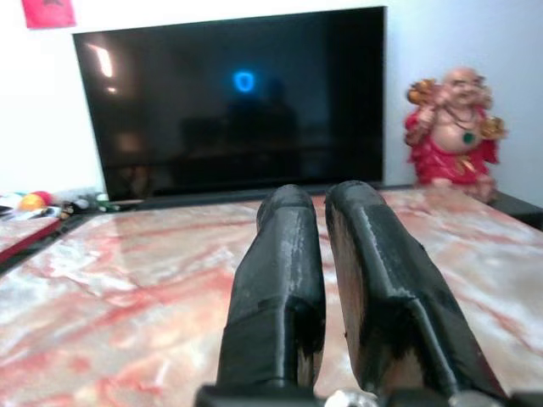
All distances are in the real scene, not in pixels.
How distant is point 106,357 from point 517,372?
0.369m

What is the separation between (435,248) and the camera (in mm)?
524

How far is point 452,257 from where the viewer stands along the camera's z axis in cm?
49.0

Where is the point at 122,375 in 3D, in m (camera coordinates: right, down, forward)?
(-0.135, 0.158, 0.307)

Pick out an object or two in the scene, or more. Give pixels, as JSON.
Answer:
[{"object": "TV", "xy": [237, 92]}]

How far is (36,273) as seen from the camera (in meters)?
0.509

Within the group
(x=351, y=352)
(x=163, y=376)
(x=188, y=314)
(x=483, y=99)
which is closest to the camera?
(x=351, y=352)

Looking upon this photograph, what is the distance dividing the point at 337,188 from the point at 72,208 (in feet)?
4.458

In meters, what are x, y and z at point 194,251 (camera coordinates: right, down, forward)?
(-0.126, 0.084, 0.556)

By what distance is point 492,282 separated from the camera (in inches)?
16.36

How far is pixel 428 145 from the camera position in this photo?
44.59 inches

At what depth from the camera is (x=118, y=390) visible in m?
0.291

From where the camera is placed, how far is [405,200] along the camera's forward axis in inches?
30.41

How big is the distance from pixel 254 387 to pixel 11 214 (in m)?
1.334

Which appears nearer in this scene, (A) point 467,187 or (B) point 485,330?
(B) point 485,330

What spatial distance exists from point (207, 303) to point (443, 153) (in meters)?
0.985

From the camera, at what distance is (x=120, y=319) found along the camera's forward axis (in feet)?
1.282

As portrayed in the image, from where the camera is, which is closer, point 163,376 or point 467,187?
point 163,376
